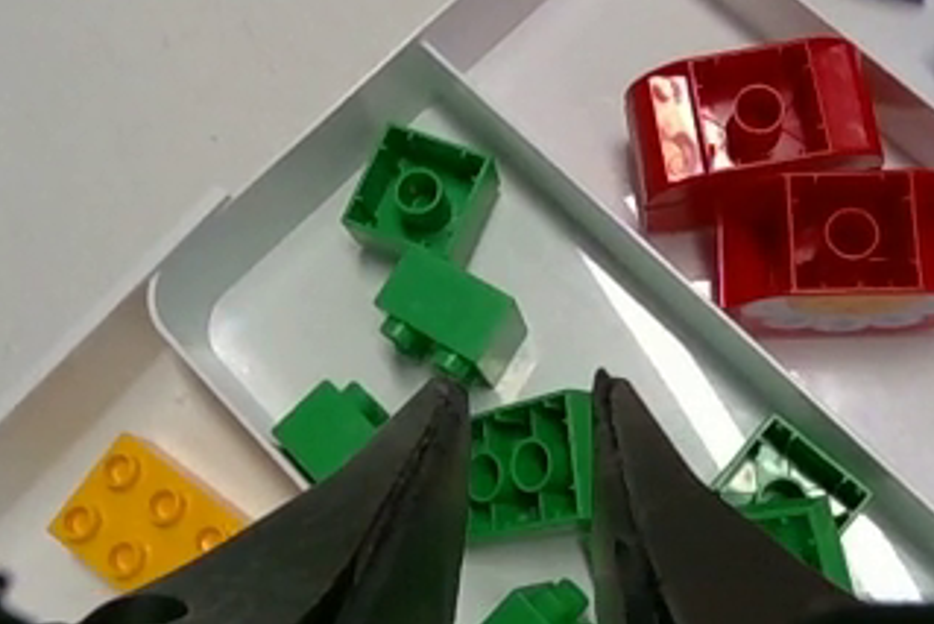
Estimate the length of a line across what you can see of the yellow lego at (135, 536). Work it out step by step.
Real span ≈ 3.3 cm
Endpoints: (103, 578), (186, 472)
Span in pixels = sqrt((186 - 103)^2 + (578 - 472)^2) = 135 px
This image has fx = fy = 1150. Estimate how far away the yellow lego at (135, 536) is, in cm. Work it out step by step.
Depth = focal length * real span / span in pixels = 1150 * 3.3 / 135 = 28.1 cm
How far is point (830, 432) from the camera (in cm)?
28.4
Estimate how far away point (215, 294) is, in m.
0.322
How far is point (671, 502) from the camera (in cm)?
10.1
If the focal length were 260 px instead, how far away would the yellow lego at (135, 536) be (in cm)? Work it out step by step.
Depth = focal length * real span / span in pixels = 260 * 3.3 / 135 = 6.4 cm
